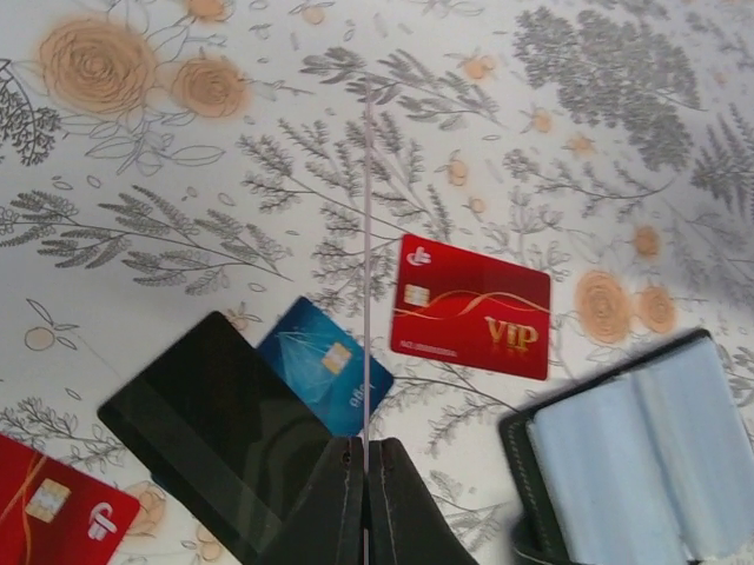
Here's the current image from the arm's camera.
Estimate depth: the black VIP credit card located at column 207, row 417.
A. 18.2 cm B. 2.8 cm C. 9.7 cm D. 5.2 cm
A
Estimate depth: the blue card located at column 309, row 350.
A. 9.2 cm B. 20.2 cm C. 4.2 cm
B
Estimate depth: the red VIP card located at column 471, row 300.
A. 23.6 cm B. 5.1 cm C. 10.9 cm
A
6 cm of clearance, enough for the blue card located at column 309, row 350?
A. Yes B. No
A
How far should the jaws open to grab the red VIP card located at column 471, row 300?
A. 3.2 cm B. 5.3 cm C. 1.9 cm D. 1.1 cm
B
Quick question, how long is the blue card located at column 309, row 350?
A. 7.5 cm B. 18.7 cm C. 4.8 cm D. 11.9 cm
C
